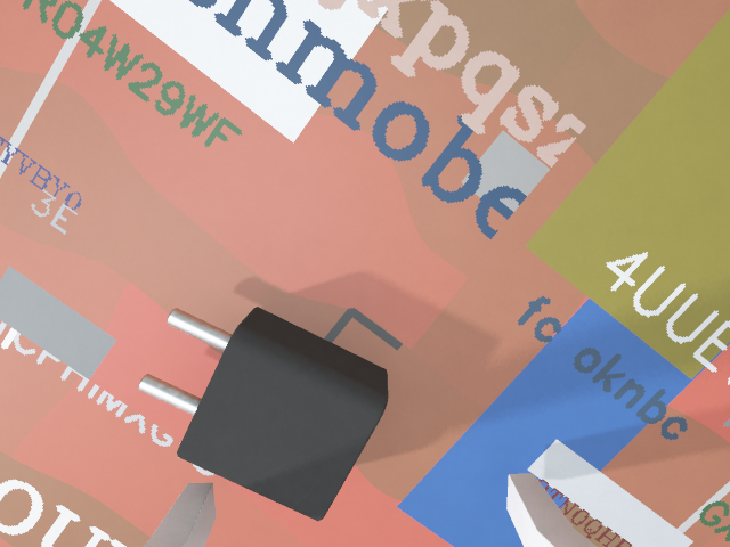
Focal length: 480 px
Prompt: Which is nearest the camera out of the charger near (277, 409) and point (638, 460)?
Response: the charger near (277, 409)

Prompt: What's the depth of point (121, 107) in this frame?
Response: about 4.5 inches

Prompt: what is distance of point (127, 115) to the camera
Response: about 4.5 inches

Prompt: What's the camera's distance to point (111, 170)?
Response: about 4.6 inches

